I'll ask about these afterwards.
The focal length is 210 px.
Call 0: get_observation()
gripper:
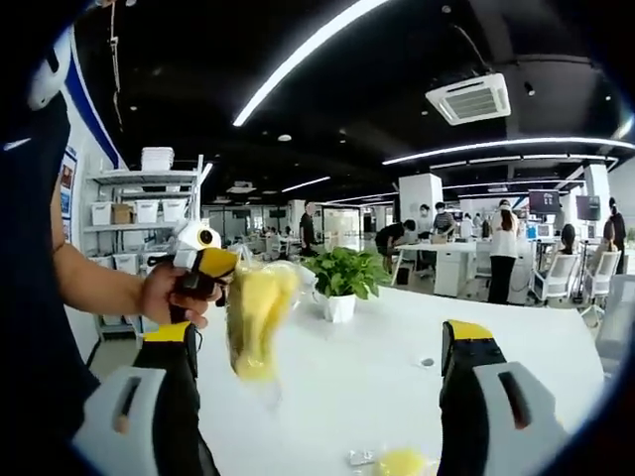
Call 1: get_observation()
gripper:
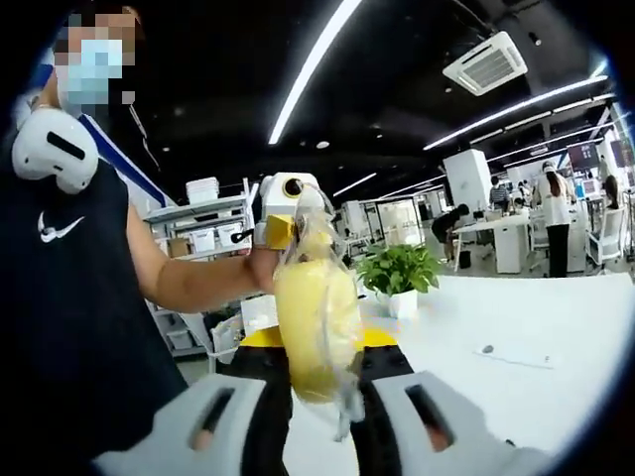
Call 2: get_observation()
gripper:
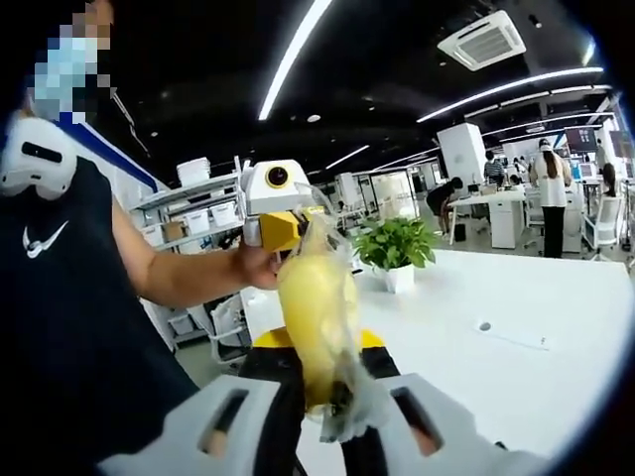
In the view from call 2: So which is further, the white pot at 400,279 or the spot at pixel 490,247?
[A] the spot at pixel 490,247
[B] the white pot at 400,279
A

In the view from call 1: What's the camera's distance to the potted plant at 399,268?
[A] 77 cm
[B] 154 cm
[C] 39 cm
A

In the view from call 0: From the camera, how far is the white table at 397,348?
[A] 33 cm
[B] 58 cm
B

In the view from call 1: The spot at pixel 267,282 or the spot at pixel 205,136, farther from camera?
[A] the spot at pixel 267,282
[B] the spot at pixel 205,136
B

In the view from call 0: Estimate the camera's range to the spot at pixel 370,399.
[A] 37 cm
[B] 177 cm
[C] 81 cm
A

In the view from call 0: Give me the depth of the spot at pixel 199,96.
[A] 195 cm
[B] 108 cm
A

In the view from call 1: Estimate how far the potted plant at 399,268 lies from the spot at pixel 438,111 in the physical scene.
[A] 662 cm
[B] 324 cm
B

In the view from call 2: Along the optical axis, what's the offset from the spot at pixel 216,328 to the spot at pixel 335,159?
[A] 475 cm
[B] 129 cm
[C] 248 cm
A

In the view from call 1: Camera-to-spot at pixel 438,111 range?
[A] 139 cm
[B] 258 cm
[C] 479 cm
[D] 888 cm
B

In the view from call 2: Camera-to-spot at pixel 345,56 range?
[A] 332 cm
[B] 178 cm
B

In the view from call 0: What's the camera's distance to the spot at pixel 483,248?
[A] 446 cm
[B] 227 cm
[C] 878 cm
B

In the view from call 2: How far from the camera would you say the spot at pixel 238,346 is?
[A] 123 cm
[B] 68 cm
A

